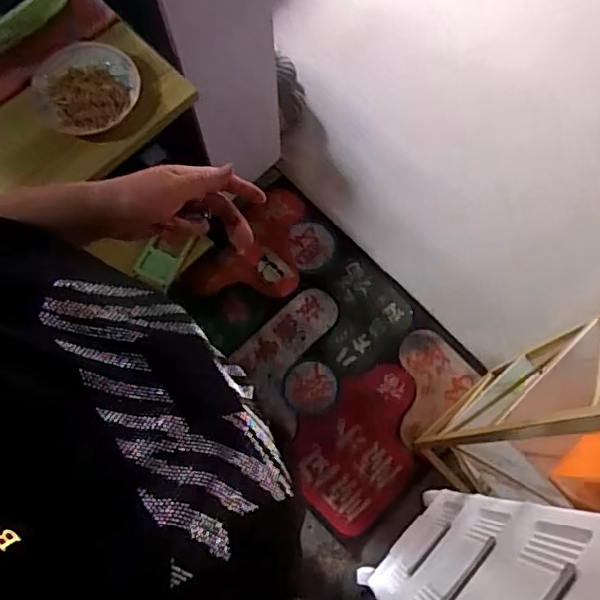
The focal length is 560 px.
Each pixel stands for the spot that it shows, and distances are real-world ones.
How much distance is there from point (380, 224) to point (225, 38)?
62.3 cm

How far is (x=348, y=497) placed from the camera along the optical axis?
1394 mm

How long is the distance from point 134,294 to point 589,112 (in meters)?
2.022

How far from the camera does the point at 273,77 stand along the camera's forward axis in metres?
1.492

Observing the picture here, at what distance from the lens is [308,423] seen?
1.456 m

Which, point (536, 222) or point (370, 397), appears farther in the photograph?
point (536, 222)

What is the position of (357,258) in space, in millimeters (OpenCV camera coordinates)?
(160, -116, 1577)

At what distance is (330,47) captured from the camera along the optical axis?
1797mm

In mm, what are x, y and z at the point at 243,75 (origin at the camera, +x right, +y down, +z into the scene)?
(-149, -593, 1490)

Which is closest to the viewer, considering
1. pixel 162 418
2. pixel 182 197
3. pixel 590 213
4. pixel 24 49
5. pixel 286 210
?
pixel 162 418

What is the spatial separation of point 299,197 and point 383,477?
0.801 metres

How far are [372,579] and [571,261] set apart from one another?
50.45 inches

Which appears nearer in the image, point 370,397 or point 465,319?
point 370,397

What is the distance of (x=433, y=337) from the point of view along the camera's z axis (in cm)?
150.8

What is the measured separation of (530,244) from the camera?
6.673 ft

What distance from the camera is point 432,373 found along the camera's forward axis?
1466 millimetres

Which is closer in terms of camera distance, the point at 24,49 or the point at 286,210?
the point at 24,49

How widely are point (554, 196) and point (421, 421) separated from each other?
3.588 ft

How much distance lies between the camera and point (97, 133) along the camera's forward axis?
2.990ft

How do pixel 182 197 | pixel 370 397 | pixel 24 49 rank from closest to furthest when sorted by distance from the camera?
pixel 182 197 < pixel 24 49 < pixel 370 397

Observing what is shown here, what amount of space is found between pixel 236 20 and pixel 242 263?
2.028 feet

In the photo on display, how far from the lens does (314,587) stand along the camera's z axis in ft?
4.462

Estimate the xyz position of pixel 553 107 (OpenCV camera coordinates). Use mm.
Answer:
(907, -687, 2009)
